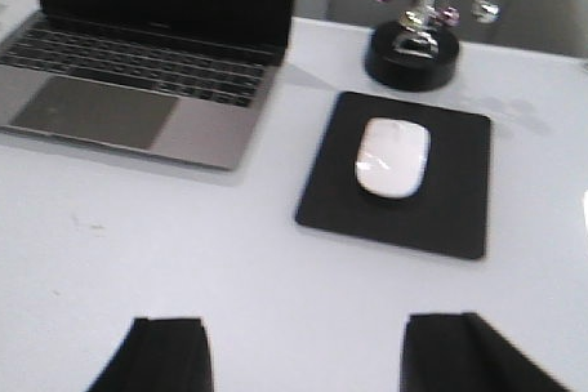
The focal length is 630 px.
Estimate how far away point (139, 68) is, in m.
0.665
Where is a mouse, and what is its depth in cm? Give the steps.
Position in the image: (393, 148)
Opposite edges: (358, 149), (426, 166)
Size in pixels = √((426 − 358)² + (166 − 149)²) = 70 px
Actual size ≈ 6.2 cm
Depth = focal length × actual size ÷ size in pixels = 630 × 6.2 ÷ 70 = 55.8 cm
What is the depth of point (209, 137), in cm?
59.4
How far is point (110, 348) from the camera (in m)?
0.440
